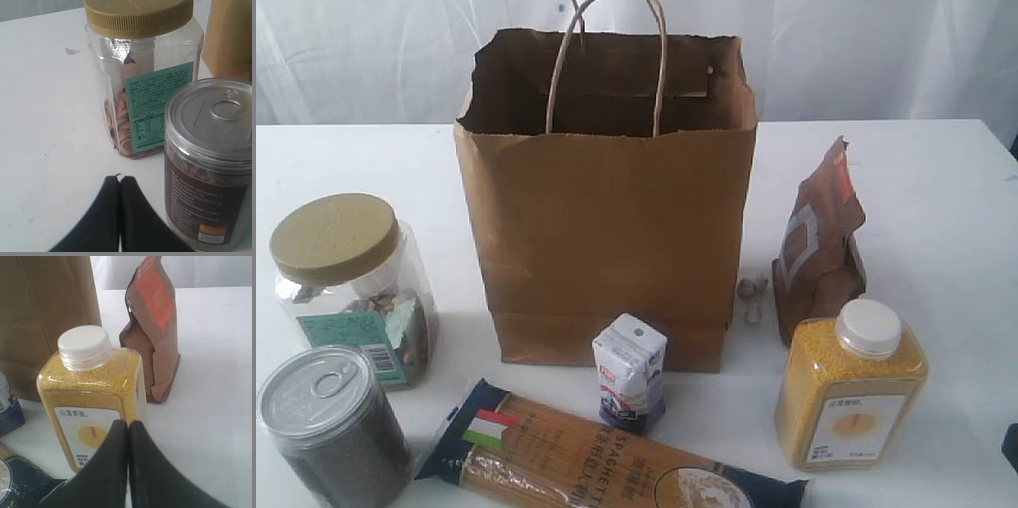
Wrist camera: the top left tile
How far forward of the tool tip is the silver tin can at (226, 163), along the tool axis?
3.5 cm.

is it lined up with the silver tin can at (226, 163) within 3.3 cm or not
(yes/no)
No.

